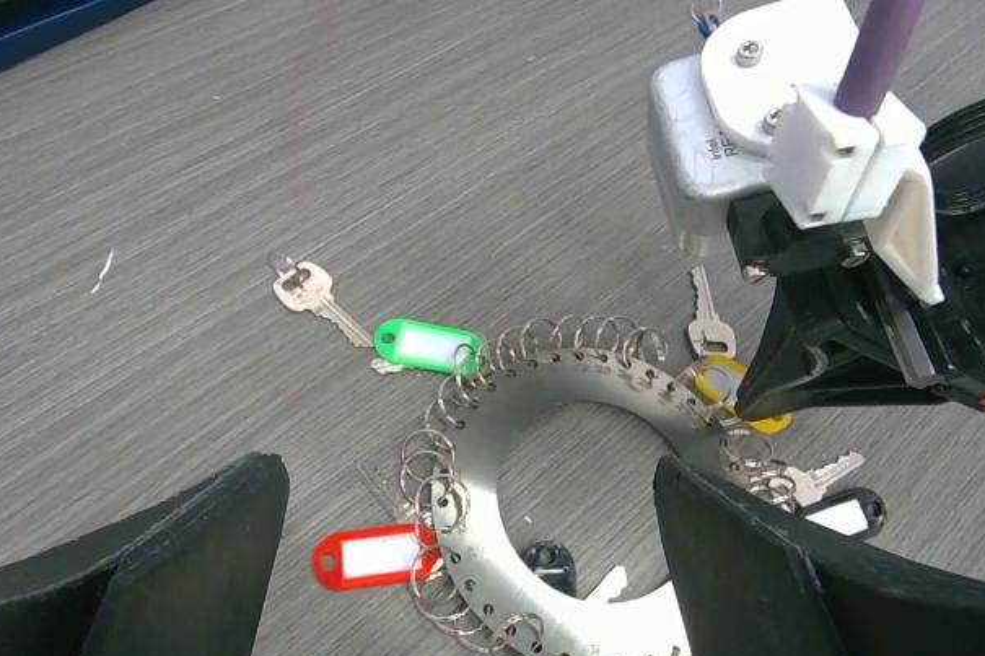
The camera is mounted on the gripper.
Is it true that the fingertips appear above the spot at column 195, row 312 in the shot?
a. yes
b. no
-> b
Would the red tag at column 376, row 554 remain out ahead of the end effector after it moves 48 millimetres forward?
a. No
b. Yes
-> a
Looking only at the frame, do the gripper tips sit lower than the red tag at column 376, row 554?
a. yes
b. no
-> b
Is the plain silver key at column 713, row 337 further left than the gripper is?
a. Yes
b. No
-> b
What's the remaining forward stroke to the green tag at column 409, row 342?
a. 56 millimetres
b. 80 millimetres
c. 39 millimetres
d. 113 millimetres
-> d
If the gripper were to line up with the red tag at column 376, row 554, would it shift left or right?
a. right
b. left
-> b
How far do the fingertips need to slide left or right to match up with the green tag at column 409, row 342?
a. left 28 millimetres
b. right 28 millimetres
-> a
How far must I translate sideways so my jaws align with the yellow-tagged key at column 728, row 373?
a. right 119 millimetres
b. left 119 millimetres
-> a
